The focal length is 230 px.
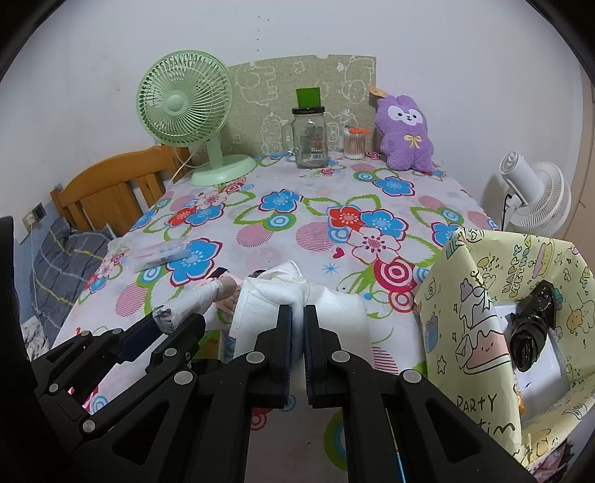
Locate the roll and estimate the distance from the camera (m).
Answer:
(193, 303), 0.146 m

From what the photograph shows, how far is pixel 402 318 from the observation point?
19.6cm

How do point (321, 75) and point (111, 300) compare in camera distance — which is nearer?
point (111, 300)

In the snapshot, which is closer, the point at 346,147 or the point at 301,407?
the point at 301,407

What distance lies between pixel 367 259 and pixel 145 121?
1.683ft

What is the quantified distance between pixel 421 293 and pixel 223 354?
0.18 metres

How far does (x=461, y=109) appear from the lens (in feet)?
1.43

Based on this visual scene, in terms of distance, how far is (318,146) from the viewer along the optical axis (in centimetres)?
45.6

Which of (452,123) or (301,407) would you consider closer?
(301,407)

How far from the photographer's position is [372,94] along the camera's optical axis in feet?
1.54

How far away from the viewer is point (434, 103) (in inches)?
17.71

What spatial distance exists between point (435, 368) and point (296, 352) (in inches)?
4.18

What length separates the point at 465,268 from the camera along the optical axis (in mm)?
111

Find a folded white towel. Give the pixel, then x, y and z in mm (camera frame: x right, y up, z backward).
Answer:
(268, 297), at (-15, -24, -125)

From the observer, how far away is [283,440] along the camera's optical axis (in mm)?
128

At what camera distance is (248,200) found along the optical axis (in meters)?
0.41

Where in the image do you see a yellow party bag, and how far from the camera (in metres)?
(480, 297), 0.092 metres

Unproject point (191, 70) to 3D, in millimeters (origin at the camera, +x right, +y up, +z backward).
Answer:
(-190, 336, -283)

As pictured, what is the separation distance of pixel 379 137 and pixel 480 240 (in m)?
0.51

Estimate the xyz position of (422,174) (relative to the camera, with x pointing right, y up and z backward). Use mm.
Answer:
(291, 184, -446)
